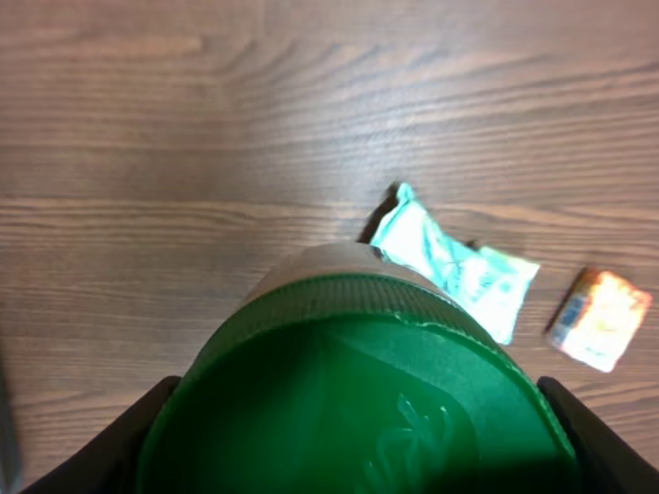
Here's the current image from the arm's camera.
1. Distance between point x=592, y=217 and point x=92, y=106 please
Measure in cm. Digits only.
41.2
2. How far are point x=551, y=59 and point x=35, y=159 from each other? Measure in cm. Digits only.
40.7
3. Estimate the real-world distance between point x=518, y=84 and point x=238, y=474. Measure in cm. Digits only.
36.1
